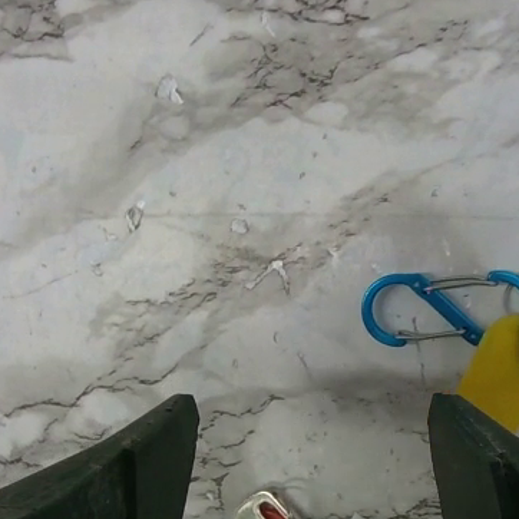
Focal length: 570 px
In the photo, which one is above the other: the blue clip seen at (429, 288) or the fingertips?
the blue clip seen at (429, 288)
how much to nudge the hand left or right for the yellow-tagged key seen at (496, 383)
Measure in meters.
0.055 m to the right
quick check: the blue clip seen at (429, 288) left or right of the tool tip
right
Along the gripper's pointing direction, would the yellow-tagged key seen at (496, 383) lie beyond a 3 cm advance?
nope
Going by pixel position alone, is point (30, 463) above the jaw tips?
nope
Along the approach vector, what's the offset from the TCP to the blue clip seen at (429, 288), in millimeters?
roughly 40 mm
